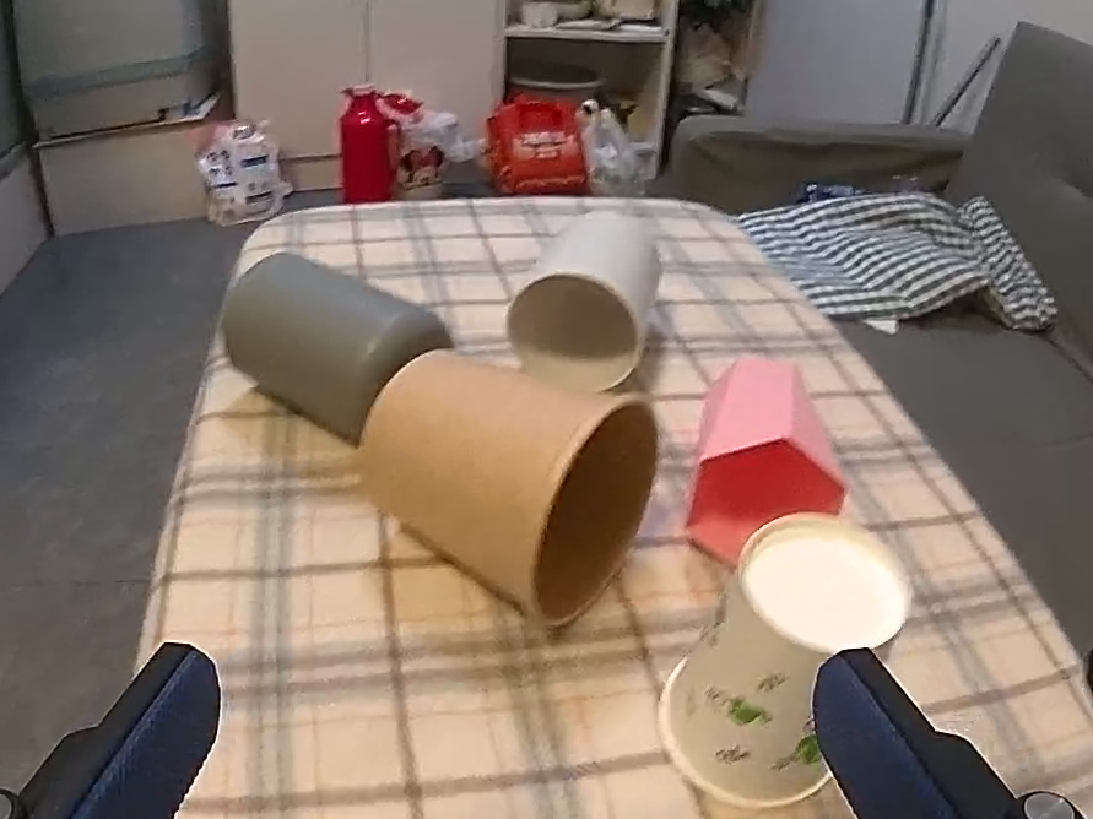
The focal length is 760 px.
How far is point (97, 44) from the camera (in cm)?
148.3
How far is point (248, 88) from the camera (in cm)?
173.4
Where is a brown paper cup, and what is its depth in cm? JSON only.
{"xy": [525, 479], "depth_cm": 23.8}
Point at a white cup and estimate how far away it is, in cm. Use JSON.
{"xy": [818, 585], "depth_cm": 20.2}
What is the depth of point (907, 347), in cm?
85.2
